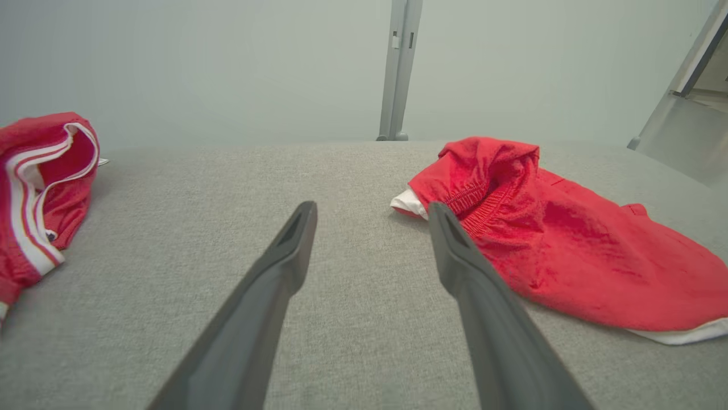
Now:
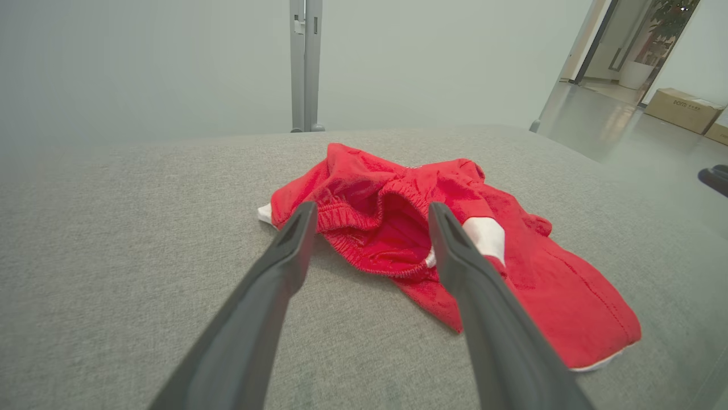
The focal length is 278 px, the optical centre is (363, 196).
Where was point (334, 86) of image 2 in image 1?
[421, 97]
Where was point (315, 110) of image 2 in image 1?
[401, 119]
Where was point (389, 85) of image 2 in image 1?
[475, 96]
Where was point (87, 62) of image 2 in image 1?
[220, 74]
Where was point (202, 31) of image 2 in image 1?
[312, 48]
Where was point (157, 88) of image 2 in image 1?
[271, 96]
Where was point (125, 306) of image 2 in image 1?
hidden
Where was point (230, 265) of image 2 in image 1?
[363, 252]
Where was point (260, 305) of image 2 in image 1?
on the gripper
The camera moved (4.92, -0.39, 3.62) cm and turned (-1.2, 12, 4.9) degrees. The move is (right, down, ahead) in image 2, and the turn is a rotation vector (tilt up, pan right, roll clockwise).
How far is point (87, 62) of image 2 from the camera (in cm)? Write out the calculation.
Same point in image 1: (220, 74)
Lens distortion: too large to triangulate
Depth by eye ≈ 45.1 cm
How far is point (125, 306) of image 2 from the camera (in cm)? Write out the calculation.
Same point in image 1: hidden, so can't triangulate
Depth by eye ≈ 16.1 cm
